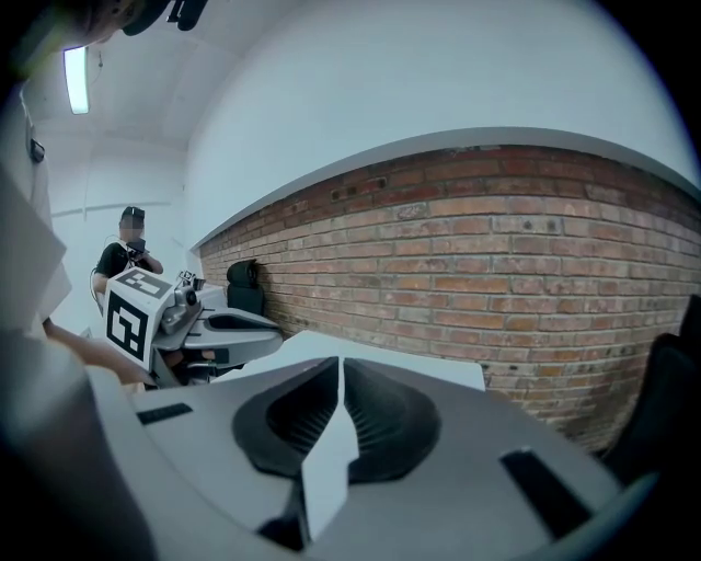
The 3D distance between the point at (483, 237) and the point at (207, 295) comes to 1471 millimeters.
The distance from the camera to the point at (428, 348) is 535 millimeters.
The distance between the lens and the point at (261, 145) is 588 millimeters.
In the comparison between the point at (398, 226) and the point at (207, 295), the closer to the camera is the point at (398, 226).
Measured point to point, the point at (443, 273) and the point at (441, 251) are 68 millimeters apart.
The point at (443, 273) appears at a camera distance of 476 millimeters.
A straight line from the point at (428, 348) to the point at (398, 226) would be 444 millimeters long.
